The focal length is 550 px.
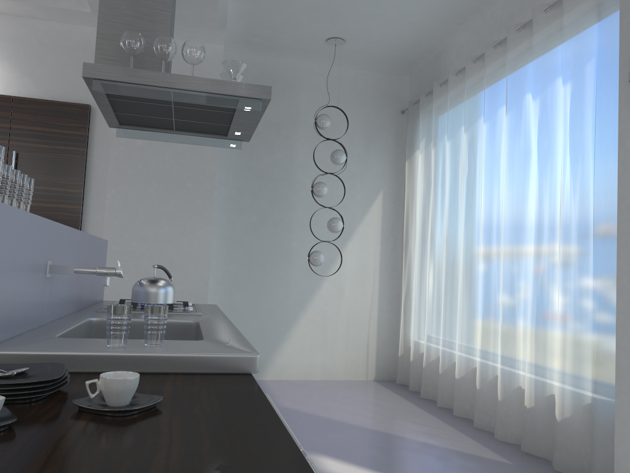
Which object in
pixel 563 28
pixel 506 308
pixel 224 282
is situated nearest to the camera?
pixel 563 28

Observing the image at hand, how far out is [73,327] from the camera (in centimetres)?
205

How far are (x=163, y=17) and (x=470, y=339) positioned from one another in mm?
3350

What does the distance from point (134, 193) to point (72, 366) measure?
3.52m

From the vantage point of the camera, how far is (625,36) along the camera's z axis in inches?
118

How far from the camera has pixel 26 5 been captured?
4422mm

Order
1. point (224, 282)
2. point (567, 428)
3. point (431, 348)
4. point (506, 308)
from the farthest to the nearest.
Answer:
point (224, 282), point (431, 348), point (506, 308), point (567, 428)

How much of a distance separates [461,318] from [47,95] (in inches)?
158

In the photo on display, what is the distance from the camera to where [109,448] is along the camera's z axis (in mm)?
870

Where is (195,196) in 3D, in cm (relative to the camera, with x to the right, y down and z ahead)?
(-107, -36, 490)

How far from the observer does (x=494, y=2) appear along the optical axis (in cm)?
459

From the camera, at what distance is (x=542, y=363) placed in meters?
3.63

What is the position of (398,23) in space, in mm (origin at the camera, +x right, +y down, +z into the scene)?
(779, -1972, 5062)

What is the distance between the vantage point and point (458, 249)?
4.89 m

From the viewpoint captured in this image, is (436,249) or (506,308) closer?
(506,308)

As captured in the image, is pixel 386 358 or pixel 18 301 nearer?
pixel 18 301

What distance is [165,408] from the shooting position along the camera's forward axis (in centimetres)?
114

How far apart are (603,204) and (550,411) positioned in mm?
1396

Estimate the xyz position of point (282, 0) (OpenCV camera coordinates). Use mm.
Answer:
(-287, -2048, 4749)

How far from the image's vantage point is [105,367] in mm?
1477

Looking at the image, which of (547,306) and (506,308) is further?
(506,308)

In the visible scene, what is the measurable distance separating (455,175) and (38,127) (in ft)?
11.9

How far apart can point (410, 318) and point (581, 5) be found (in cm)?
337
